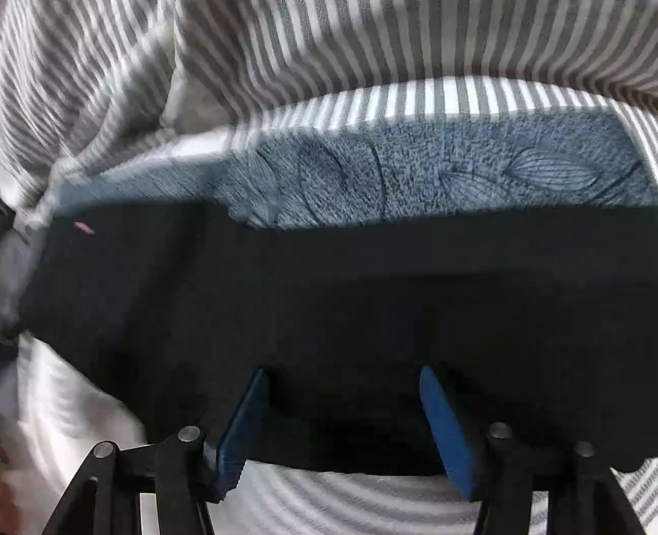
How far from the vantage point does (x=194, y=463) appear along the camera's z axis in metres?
0.059

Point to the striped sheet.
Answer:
(375, 520)

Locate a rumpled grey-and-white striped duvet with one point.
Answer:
(350, 23)

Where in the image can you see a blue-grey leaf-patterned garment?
[451, 185]

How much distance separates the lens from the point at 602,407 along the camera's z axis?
0.076 metres

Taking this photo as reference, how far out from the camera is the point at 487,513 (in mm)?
41

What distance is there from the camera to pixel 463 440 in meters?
0.063

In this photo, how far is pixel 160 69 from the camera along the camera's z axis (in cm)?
16.3

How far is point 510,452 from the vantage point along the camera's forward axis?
0.183 feet

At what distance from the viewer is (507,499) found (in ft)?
0.141

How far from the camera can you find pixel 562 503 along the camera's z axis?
3.9cm
